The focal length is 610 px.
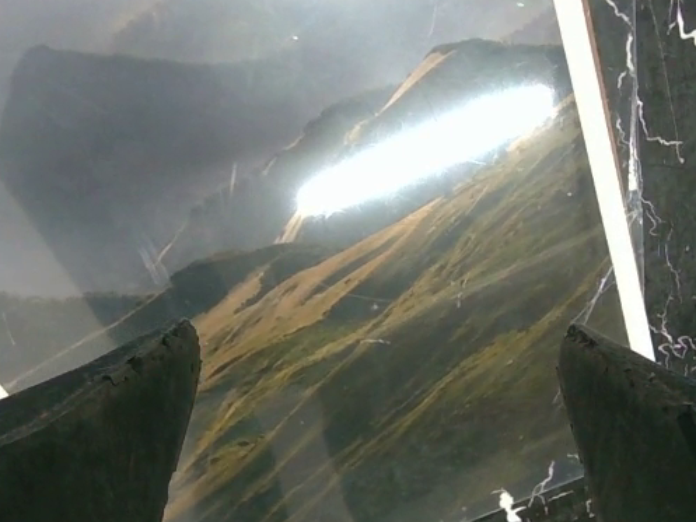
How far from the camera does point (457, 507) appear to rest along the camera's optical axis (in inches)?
13.60

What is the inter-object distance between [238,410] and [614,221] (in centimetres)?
20.4

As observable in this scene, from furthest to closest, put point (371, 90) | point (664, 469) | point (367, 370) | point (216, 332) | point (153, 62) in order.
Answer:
point (367, 370) > point (216, 332) > point (371, 90) > point (153, 62) > point (664, 469)

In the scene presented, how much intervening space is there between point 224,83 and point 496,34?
111mm

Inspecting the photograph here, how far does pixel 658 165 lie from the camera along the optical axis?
0.290 meters

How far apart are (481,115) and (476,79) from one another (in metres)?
0.016

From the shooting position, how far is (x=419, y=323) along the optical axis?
291 mm

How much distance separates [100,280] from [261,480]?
0.425 feet

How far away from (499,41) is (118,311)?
0.634 ft

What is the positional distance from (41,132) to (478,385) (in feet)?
0.751

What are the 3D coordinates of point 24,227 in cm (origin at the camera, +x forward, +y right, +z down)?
(23.6, -12.2, -1.3)

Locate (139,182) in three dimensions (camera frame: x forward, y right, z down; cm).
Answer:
(23.9, -8.0, -3.0)

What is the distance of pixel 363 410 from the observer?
0.303 m

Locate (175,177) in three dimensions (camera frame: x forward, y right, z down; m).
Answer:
(0.241, -0.067, -0.033)

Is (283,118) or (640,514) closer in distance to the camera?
(640,514)

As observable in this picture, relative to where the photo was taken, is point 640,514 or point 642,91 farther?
point 642,91

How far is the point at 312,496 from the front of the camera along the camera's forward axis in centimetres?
31.8

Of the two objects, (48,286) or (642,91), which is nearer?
(48,286)

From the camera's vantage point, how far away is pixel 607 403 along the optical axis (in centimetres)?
11.4

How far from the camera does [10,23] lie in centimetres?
20.9

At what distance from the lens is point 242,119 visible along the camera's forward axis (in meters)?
0.237

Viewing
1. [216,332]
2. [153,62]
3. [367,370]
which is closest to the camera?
[153,62]

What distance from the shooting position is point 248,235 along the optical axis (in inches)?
10.07
